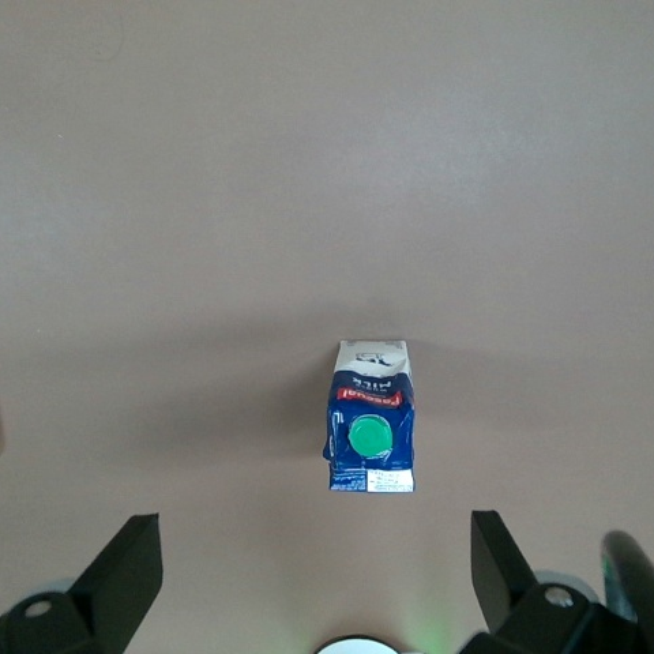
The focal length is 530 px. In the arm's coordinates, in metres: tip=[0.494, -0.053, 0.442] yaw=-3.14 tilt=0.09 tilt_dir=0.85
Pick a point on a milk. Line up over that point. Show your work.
Milk: at (372, 416)
Going straight down, the gripper lands at: (359, 311)
Gap right in the picture ≈ 0.016 m
Gap up in the picture ≈ -0.058 m
Picture right, in the arm's axes = (cos(yaw), sin(yaw)) = (cos(-3.14), sin(-3.14)) = (-1.000, -0.002)
Picture up, in the arm's axes = (-sin(yaw), cos(yaw)) = (0.002, -1.000)
Move = gap right × picture right + gap up × picture up = 0.016 × (-1.000, -0.002) + (-0.058) × (0.002, -1.000) = (-0.016, 0.058) m
New position = tip + move = (0.494, -0.053) + (-0.016, 0.058) = (0.478, 0.005) m
Length of the move = √((-0.016)² + 0.058²) = 0.060 m
Lined up to begin with (within 0.02 m)? 0.060 ≥ 0.02, so no
